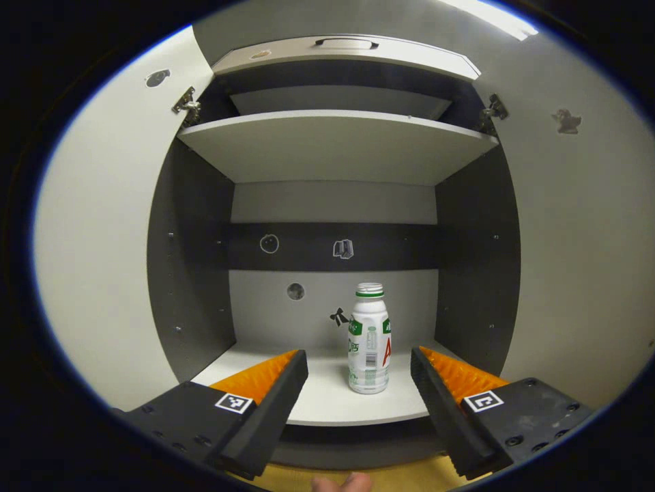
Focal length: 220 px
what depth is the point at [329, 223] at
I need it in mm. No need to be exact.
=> ~489 mm
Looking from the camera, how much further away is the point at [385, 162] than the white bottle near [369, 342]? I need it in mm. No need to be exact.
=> ~100 mm
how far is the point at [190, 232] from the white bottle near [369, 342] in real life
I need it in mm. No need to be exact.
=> ~348 mm
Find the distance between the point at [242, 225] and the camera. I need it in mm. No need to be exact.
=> ~489 mm
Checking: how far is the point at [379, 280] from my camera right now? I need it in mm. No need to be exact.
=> ~479 mm
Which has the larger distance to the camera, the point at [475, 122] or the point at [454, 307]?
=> The point at [454, 307]
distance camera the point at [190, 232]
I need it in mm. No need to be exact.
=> ~324 mm
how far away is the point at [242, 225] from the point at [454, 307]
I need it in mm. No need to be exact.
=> ~517 mm
